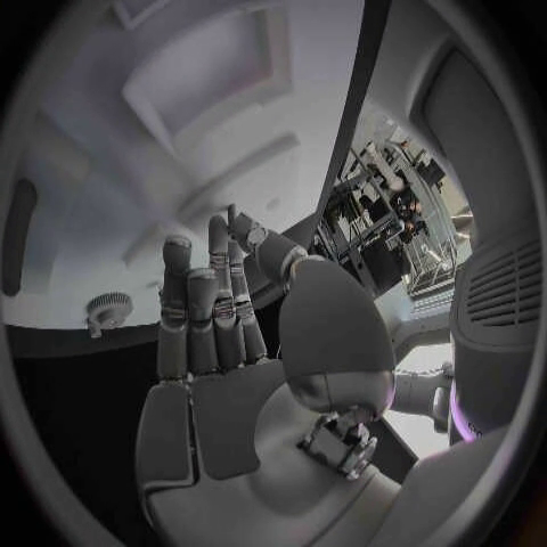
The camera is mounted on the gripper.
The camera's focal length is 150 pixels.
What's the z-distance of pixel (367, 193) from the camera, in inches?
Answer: Approximately 78.3 inches.
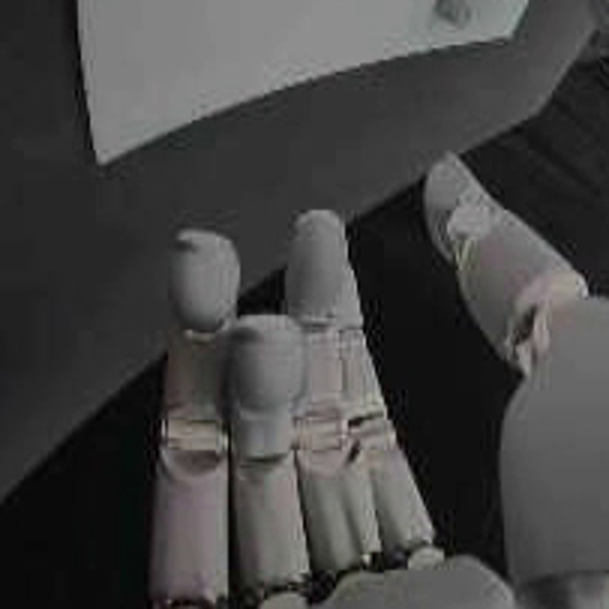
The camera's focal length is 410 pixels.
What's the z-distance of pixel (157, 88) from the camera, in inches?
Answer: Approximately 6.8 inches.
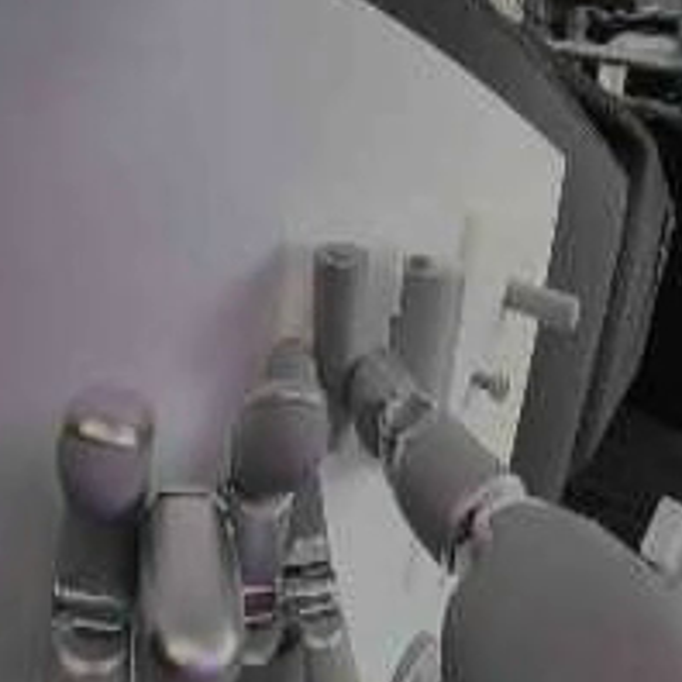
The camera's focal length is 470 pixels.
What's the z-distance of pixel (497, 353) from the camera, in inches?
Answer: Approximately 10.8 inches.
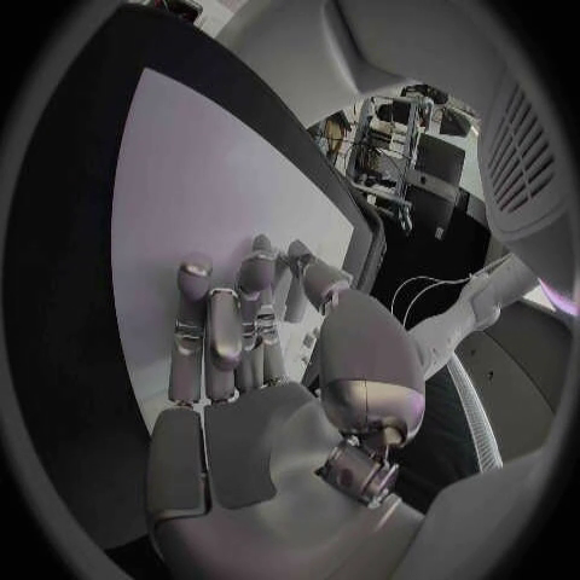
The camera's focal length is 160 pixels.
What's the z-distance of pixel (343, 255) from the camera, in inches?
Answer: Approximately 13.1 inches.
